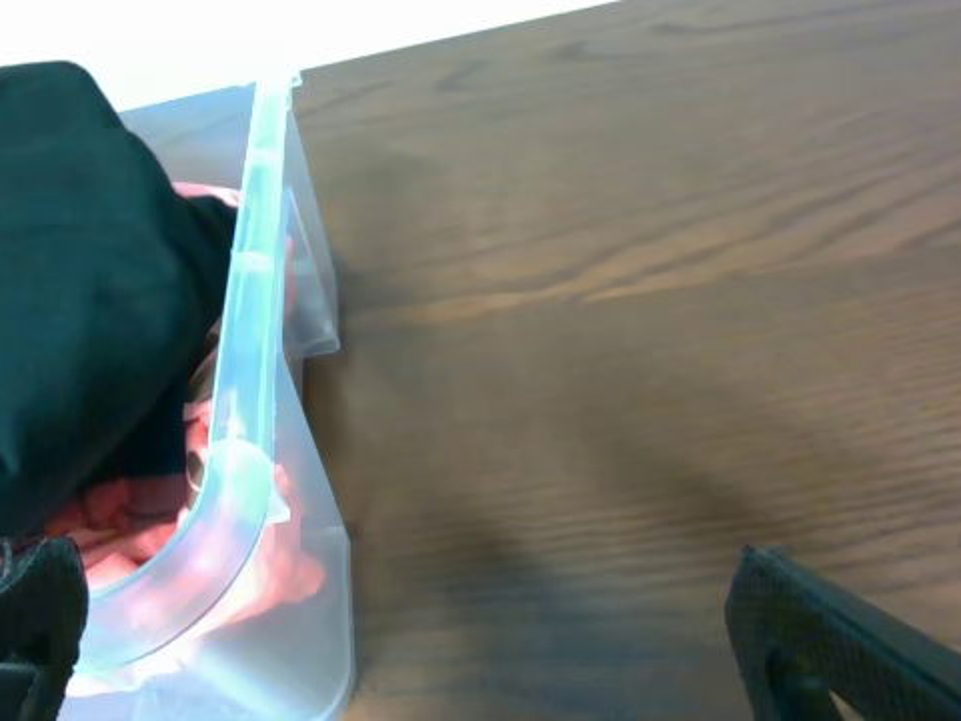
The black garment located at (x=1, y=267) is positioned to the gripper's left.
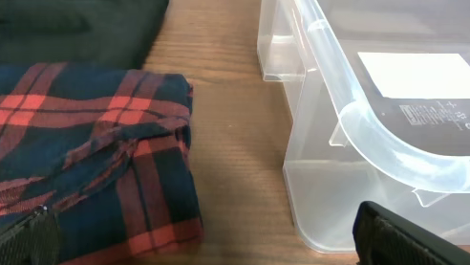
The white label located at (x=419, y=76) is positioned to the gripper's right.
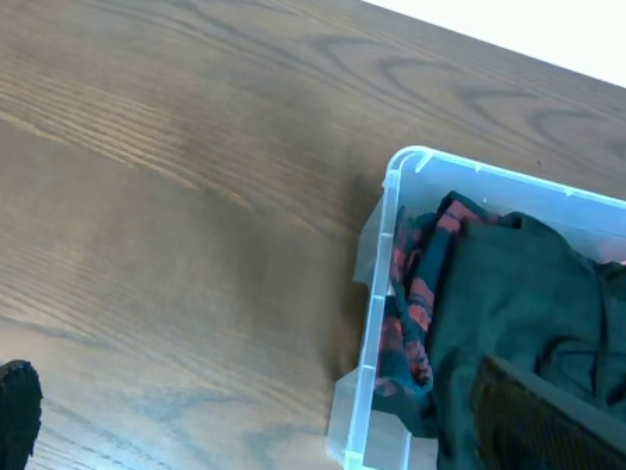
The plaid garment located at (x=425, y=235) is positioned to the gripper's right.
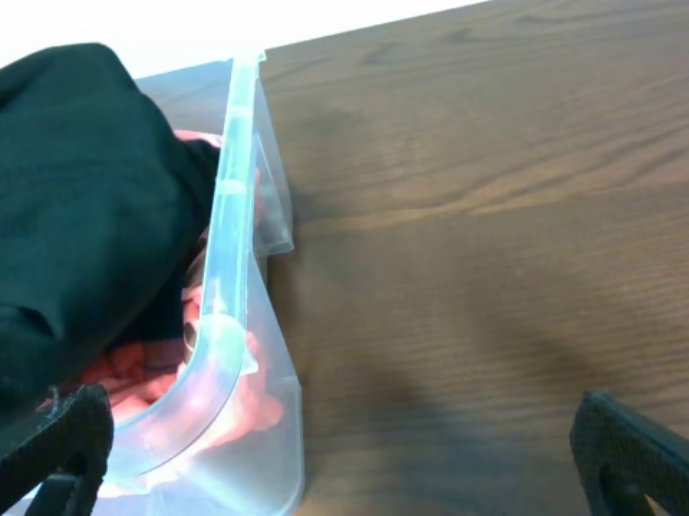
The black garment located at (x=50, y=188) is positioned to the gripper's left.
